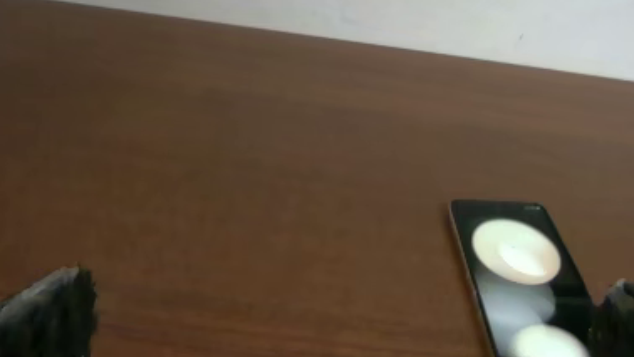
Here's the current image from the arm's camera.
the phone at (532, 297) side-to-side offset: Right: 4.1 inches
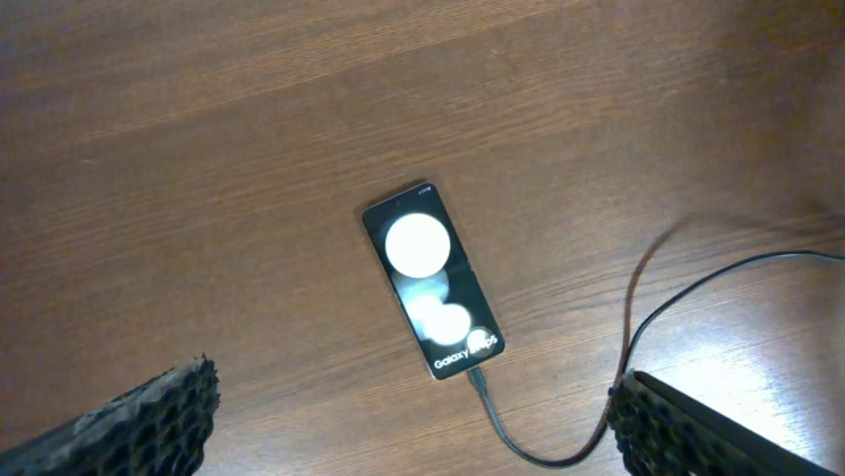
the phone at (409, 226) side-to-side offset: Left: 0.5 inches
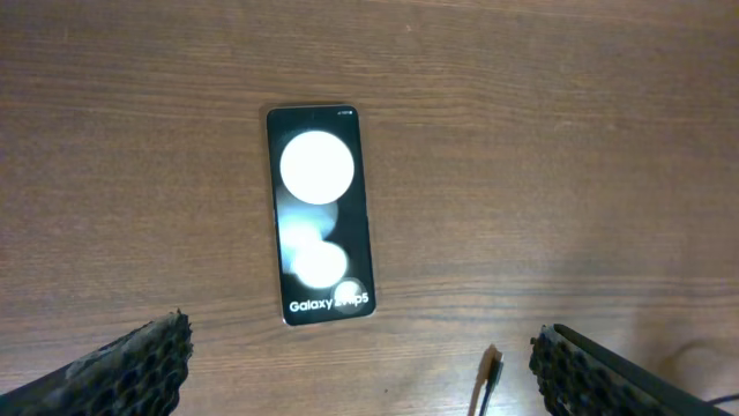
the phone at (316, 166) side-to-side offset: Left: 1.6 inches
